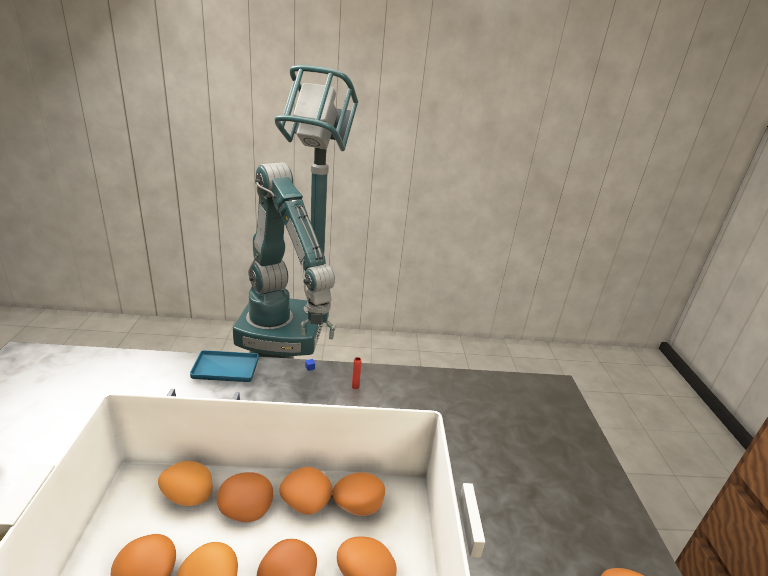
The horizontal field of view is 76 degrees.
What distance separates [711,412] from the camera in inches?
112.47

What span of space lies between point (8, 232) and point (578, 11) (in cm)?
335.6

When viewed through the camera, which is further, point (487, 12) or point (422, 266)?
point (422, 266)

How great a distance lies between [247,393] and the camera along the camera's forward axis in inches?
55.72

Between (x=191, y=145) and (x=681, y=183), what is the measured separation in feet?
9.10

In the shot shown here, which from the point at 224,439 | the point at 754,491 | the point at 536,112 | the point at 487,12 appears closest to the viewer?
the point at 224,439

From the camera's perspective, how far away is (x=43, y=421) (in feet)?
4.12

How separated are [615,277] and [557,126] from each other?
1076 mm

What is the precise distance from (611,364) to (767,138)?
5.048ft

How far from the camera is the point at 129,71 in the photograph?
8.112 ft

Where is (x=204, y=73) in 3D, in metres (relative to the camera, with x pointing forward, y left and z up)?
(2.485, 0.912, 1.090)

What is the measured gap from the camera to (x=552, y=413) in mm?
1463

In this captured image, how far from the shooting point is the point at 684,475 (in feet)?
7.93

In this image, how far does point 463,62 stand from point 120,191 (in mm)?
2011

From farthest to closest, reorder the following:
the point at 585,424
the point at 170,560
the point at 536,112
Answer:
the point at 536,112 > the point at 585,424 > the point at 170,560

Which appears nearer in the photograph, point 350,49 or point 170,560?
point 170,560

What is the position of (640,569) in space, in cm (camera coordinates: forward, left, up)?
(105.5, -55.3, -60.7)

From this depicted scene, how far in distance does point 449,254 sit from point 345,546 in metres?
2.22

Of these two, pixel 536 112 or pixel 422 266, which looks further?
pixel 422 266

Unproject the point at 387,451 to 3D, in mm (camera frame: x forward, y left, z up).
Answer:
(1160, -8, -388)

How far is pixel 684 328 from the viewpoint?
127.01 inches

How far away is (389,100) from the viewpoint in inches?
101.12

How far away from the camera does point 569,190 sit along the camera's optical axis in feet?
9.29
